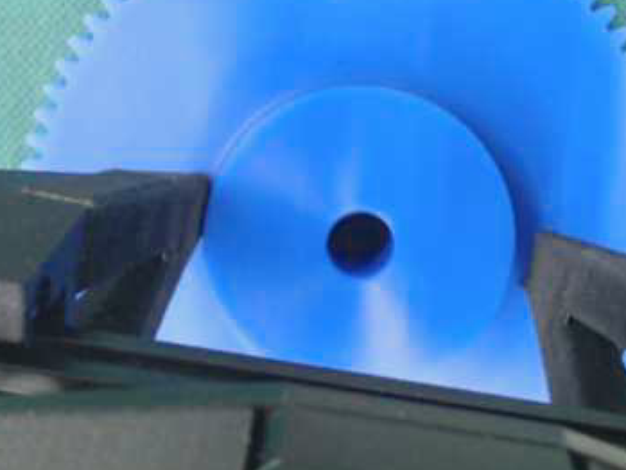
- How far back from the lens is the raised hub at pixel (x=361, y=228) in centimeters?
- Roughly 21.1 cm.
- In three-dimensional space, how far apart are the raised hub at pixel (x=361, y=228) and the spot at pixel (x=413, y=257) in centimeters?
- Roughly 1.3 cm.
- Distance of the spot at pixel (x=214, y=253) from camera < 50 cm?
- Yes.
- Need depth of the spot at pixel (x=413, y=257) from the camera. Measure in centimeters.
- Roughly 20.3 cm.
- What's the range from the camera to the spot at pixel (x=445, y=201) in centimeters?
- Roughly 20.2 cm.
